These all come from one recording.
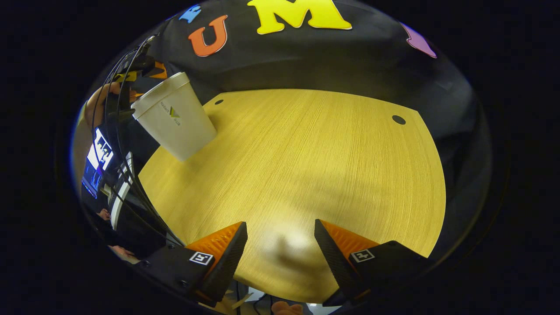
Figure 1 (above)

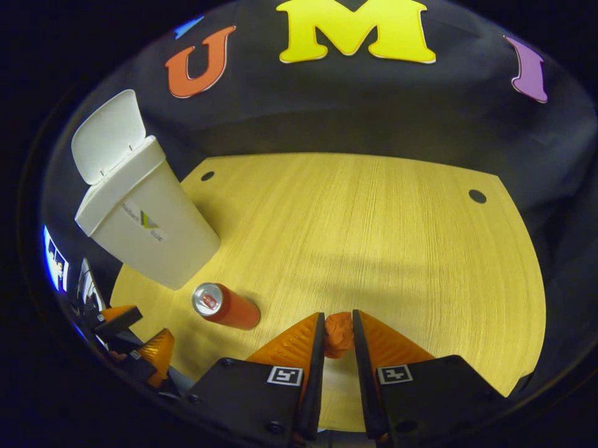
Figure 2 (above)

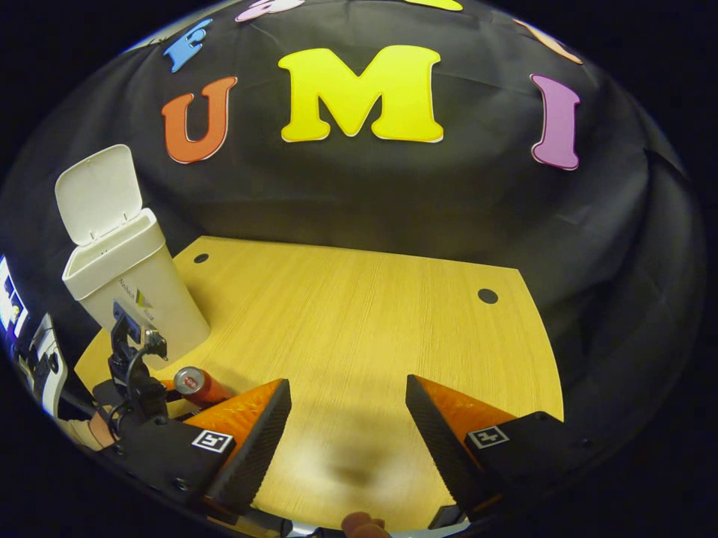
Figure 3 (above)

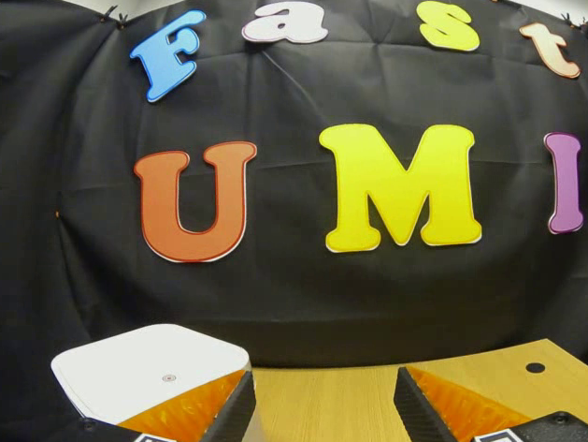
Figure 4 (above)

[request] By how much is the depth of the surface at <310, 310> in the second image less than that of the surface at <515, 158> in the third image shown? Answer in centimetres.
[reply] 9.9
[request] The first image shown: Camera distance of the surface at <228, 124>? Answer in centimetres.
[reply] 47.3
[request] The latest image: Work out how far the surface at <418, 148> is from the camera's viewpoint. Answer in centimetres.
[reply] 58.5
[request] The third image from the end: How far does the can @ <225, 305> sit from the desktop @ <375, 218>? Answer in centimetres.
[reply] 32.0
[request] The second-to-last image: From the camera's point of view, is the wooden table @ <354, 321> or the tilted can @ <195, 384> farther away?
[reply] wooden table
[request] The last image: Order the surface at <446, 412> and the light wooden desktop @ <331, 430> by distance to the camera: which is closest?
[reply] surface at <446, 412>
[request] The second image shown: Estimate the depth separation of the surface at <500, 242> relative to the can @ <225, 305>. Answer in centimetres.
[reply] 4.6
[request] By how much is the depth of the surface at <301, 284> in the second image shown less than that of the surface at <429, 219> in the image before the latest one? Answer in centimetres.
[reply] 23.2
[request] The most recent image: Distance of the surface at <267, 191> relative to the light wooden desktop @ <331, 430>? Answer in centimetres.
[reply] 54.2
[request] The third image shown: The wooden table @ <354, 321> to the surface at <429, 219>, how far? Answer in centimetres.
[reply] 32.4
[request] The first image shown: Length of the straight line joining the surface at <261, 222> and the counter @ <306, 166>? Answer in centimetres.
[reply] 16.0
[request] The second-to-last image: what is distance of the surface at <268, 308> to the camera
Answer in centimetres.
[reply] 47.7
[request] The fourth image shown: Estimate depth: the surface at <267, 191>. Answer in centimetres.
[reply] 62.2
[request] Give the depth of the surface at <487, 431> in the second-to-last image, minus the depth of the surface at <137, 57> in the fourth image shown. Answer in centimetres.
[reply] -64.1
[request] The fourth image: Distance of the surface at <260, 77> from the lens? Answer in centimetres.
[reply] 65.1
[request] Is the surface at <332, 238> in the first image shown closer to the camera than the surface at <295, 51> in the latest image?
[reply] yes
